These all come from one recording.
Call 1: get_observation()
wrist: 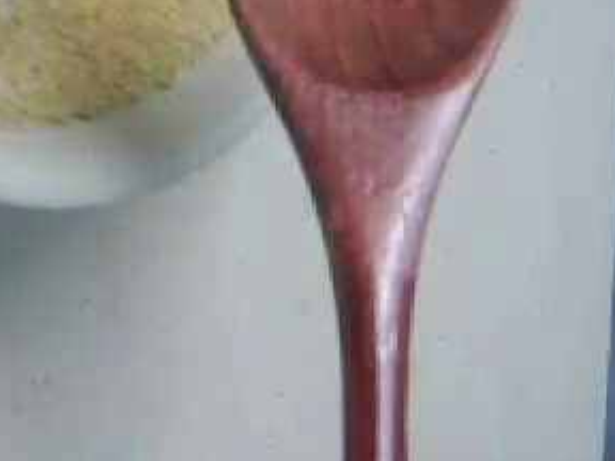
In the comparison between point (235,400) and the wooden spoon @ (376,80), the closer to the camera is the wooden spoon @ (376,80).
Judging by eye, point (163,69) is 19.3 cm from the camera.
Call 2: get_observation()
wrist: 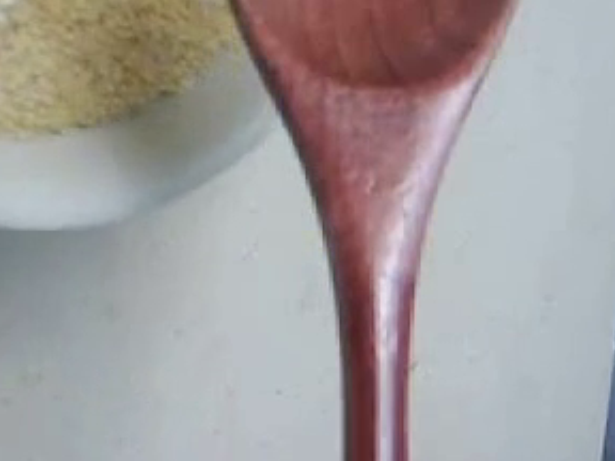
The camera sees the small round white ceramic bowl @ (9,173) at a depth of 15.8 cm.
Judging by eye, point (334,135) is 11.6 cm from the camera.
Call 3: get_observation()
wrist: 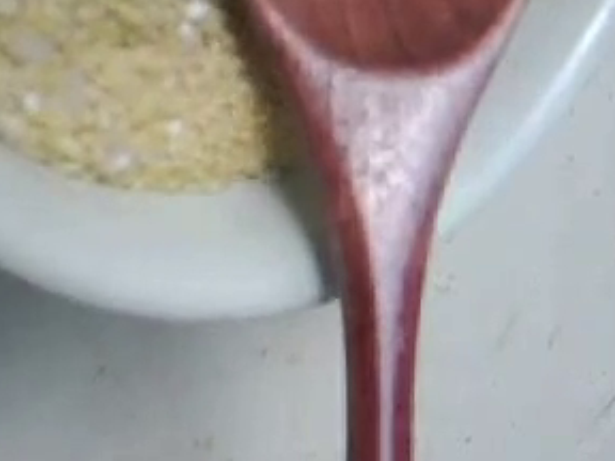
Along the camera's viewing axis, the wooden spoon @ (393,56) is 11.7 cm out.
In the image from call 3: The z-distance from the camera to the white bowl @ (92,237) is 10.3 cm.
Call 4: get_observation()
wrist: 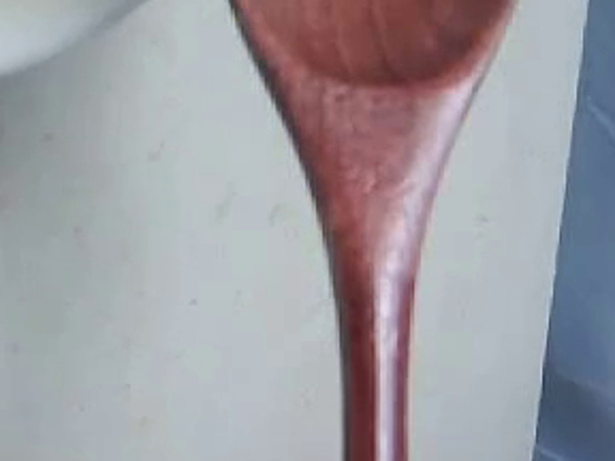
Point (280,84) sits 11.7 cm from the camera.
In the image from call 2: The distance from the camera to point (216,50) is 19.3 cm.
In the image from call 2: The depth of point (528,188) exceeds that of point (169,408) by 12.4 cm.
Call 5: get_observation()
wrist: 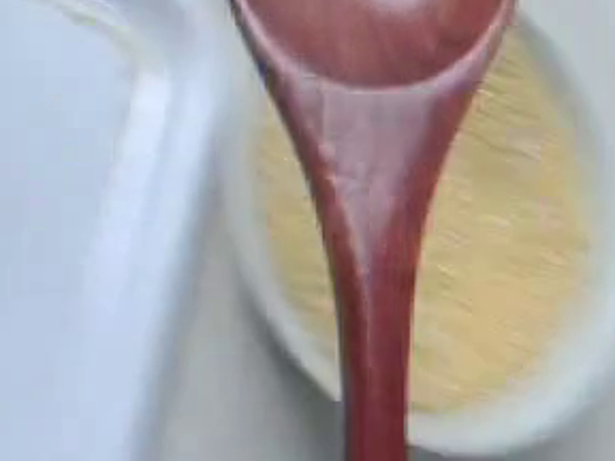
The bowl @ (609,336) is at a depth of 29.4 cm.
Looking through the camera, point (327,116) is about 11.6 cm away.
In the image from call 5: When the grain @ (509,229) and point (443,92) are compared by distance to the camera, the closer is point (443,92).
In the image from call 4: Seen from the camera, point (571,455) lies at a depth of 78.5 cm.
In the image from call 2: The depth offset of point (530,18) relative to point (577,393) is -17.1 cm.
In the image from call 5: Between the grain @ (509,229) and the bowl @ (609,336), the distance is 4.3 cm.
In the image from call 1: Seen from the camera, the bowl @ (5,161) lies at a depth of 16.1 cm.
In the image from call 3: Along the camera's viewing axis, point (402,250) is 11.3 cm out.
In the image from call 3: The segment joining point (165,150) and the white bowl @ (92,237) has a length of 1.7 cm.
